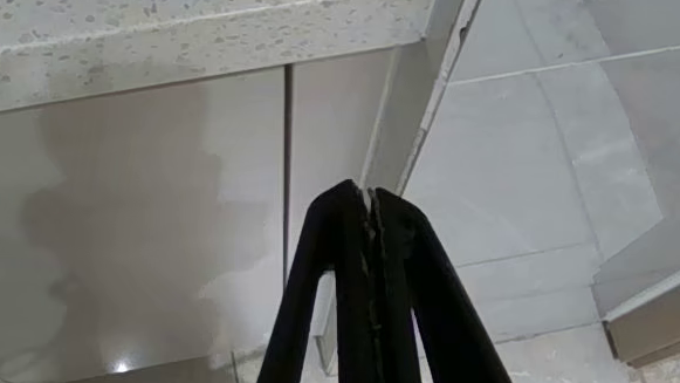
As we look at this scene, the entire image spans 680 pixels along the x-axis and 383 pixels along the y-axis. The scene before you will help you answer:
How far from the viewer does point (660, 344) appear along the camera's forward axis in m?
1.032

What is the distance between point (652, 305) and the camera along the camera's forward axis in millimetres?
1022

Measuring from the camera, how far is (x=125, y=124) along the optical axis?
39.4cm

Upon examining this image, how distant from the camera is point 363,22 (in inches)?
12.68

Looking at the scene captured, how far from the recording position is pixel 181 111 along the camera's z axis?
0.394 metres

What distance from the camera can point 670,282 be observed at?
961mm

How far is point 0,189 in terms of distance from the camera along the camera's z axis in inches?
16.86

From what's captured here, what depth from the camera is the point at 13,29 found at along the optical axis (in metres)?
0.289

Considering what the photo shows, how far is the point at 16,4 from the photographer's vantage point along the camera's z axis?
293 millimetres
